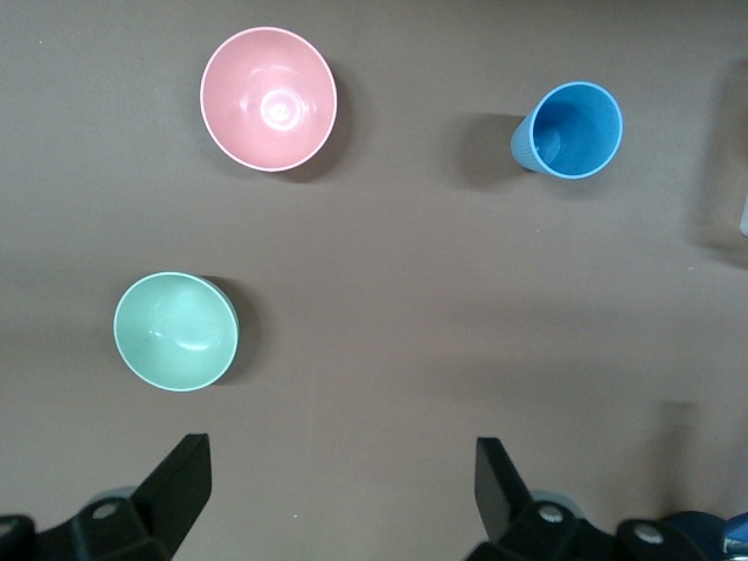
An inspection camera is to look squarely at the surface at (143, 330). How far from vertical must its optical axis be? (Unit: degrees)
59

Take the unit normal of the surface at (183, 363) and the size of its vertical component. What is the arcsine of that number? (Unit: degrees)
38

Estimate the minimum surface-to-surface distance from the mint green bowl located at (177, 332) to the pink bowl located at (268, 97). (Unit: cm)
13.8

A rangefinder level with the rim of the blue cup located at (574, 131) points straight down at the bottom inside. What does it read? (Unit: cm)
10.5

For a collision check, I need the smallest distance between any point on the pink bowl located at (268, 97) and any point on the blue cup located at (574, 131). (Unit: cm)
17.6

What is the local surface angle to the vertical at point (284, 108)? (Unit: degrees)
87

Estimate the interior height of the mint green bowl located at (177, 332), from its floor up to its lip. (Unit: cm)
4.6

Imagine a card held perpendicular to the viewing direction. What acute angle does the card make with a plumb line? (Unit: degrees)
80

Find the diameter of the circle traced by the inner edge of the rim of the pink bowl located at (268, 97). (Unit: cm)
12.5

